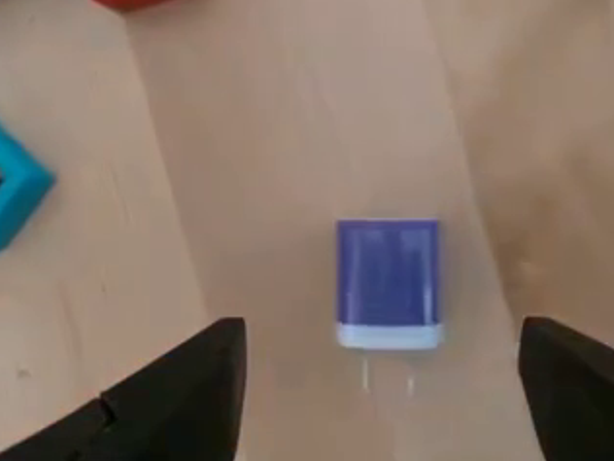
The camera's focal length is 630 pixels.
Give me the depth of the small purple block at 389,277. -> 0.17 m.
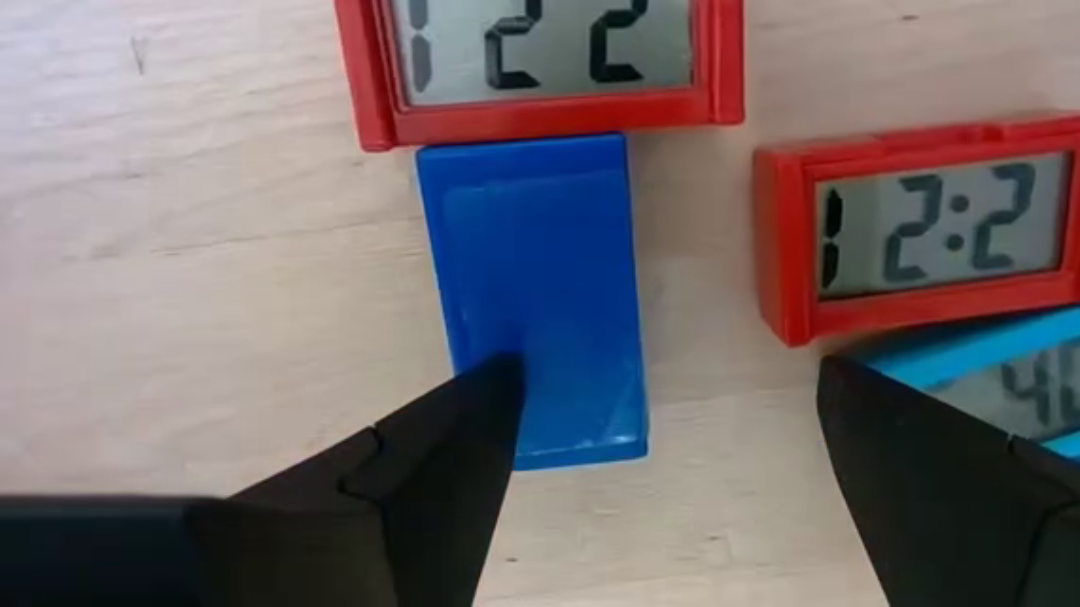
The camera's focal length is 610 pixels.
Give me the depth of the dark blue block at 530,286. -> 0.10 m.
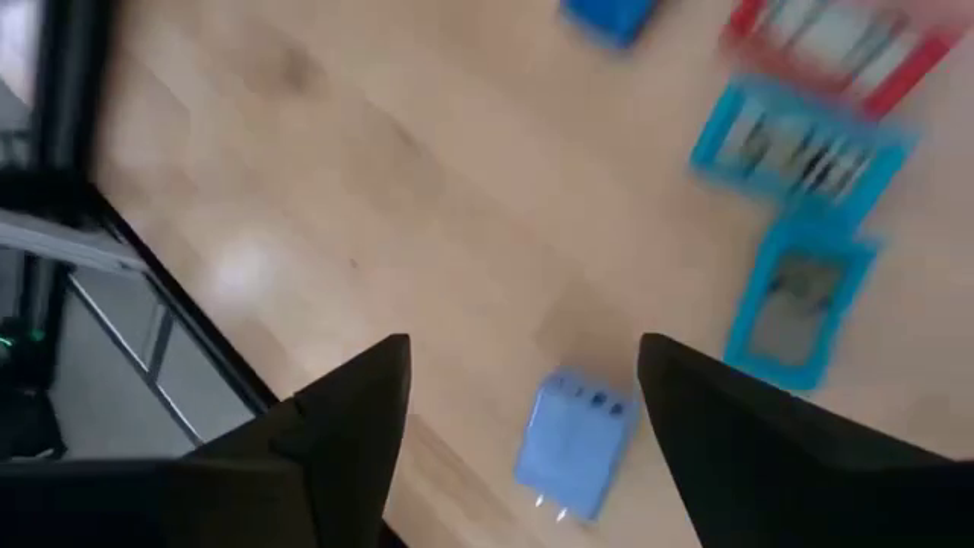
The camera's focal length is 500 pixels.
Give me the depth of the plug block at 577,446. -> 0.22 m.
